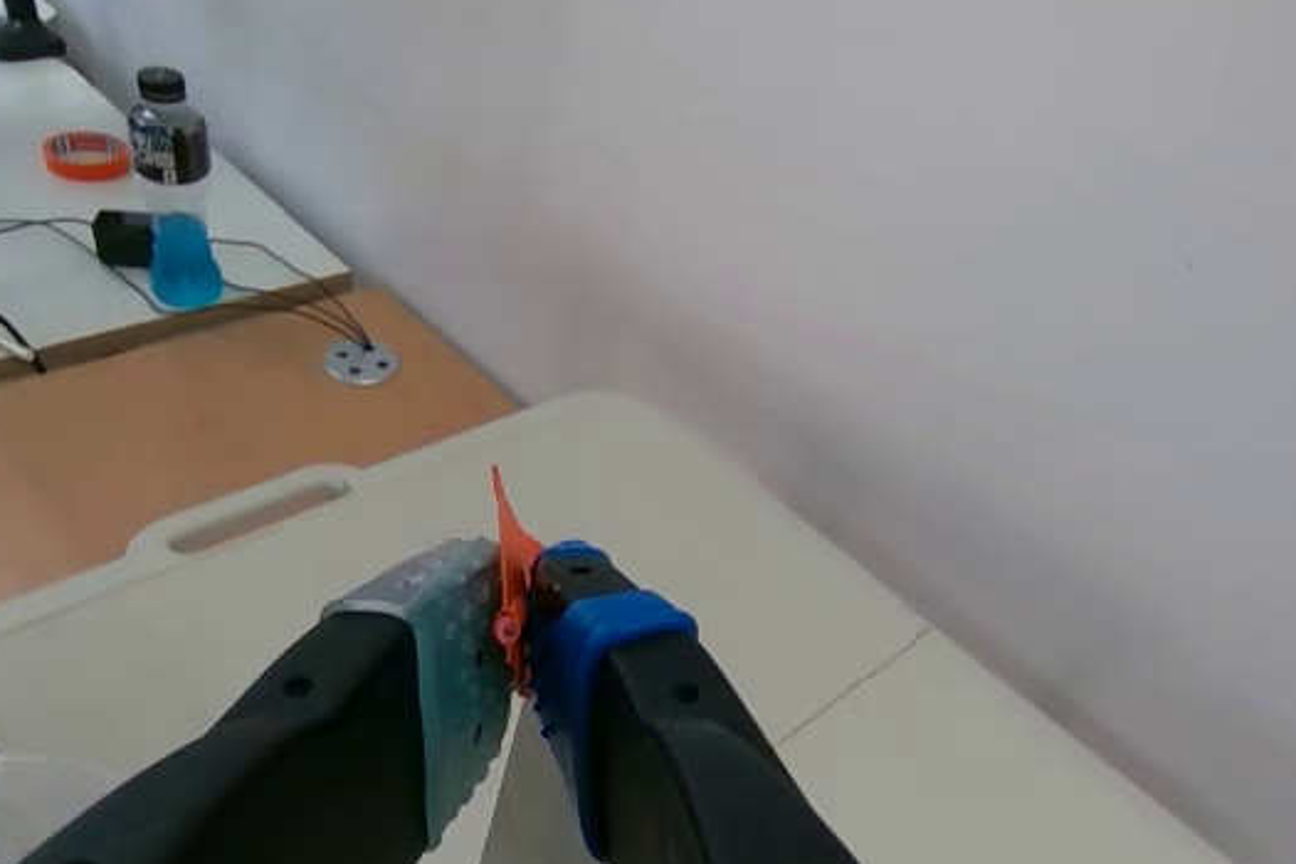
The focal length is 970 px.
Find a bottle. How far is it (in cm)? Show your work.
Location: (169, 139)
Opposite edges: (160, 68), (190, 306)
Apparent span = sqrt((190 - 160)**2 + (306 - 68)**2) = 240 px
Physical span ~ 22.1 cm
Distance from the camera = focal length * physical span / apparent span = 970 * 22.1 / 240 = 89.3 cm
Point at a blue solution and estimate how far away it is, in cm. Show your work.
Location: (186, 275)
Opposite edges: (186, 213), (186, 307)
Apparent span = 307 - 213 = 94 px
Physical span ~ 9.0 cm
Distance from the camera = focal length * physical span / apparent span = 970 * 9.0 / 94 = 92.9 cm
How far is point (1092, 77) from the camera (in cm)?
50.9
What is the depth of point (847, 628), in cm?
53.7
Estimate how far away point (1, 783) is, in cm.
31.2
